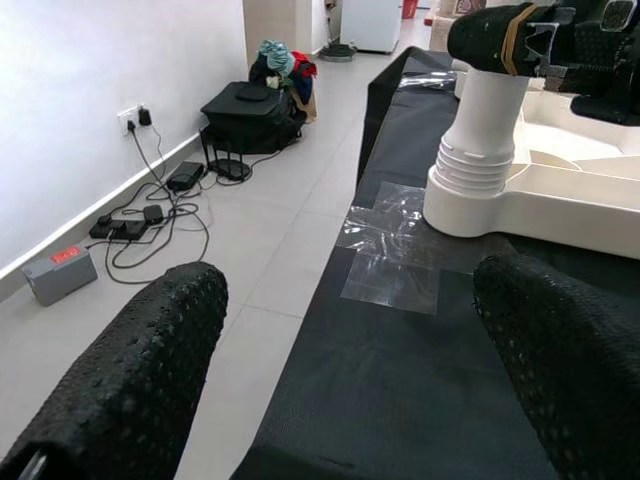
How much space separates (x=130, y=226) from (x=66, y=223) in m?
0.187

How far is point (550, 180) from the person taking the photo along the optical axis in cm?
31.3

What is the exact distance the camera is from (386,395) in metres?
0.190

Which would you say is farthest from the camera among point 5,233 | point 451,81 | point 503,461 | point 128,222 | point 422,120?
point 128,222

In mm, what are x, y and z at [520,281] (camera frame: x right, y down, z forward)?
(39, 8, 80)

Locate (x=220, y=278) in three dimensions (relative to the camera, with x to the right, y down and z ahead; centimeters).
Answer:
(-2.5, 1.0, 9.8)

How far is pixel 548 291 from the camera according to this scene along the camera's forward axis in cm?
7.4

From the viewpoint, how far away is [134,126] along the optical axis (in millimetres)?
1491

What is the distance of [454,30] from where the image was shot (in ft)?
0.748

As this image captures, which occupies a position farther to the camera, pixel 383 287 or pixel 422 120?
pixel 422 120

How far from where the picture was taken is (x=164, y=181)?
167.4 cm

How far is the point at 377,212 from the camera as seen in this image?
12.84 inches

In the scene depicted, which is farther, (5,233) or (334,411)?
(5,233)

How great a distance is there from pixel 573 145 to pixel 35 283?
1.250 meters

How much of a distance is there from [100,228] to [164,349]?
58.85 inches

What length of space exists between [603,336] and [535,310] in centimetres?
1.4

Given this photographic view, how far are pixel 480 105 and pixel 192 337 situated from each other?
0.240 metres

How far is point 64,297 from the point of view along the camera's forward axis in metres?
1.163

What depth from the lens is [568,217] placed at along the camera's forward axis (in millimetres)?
276

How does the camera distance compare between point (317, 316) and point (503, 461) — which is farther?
point (317, 316)

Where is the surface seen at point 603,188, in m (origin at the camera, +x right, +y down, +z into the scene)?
(0.209, -0.038, 0.302)

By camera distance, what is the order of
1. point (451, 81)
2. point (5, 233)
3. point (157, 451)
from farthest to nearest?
point (5, 233)
point (451, 81)
point (157, 451)

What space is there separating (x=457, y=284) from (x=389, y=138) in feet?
0.818
